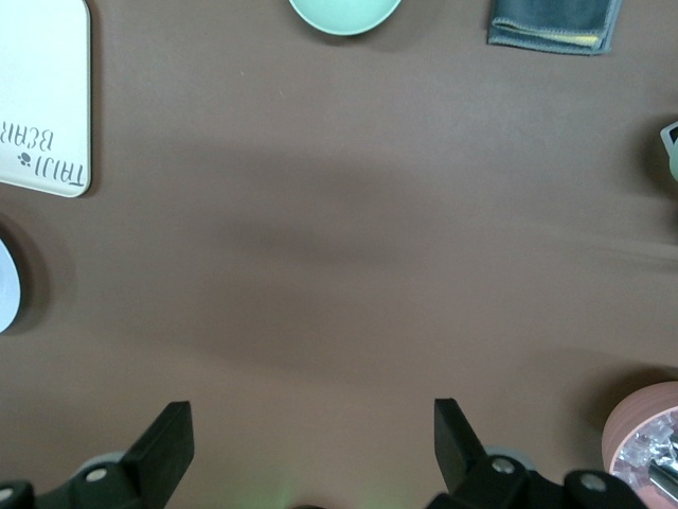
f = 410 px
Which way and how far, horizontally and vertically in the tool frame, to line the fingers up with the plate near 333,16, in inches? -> right 0.2 in; up 11.4 in
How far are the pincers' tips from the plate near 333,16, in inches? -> about 17.0 in
